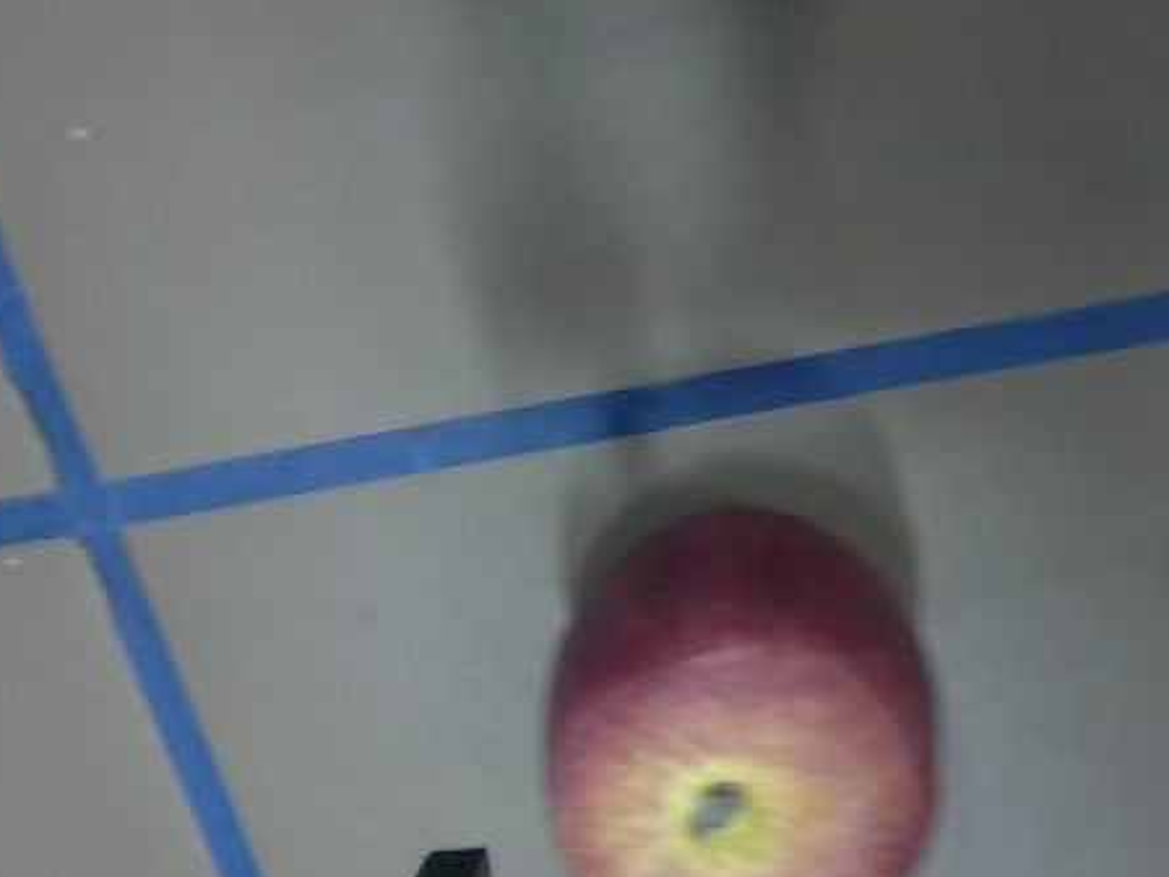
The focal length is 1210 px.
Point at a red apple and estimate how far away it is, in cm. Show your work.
Location: (743, 782)
Edges: (550, 739), (933, 739)
Size in the image = 933 - 550 = 383 px
Actual size ≈ 6.7 cm
Depth = focal length * actual size / size in the image = 1210 * 6.7 / 383 = 21.2 cm
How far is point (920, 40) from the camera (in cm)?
20.4
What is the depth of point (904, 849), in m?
0.21
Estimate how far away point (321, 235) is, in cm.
21.4
